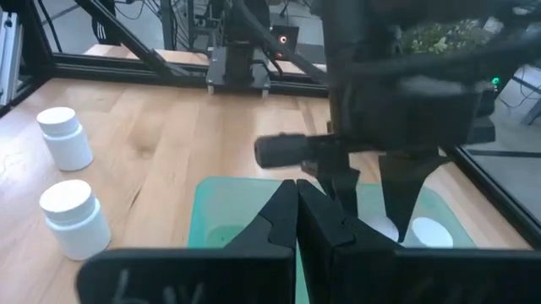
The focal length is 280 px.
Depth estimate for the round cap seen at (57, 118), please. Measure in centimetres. The distance between the lens and the round cap seen at (57, 118) is 30.4 centimetres.
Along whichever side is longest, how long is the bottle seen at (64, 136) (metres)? Measured end to end, the bottle seen at (64, 136) is approximately 0.076 metres.
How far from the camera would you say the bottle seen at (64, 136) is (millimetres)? Looking through the camera, the bottle seen at (64, 136) is about 310 millimetres away.
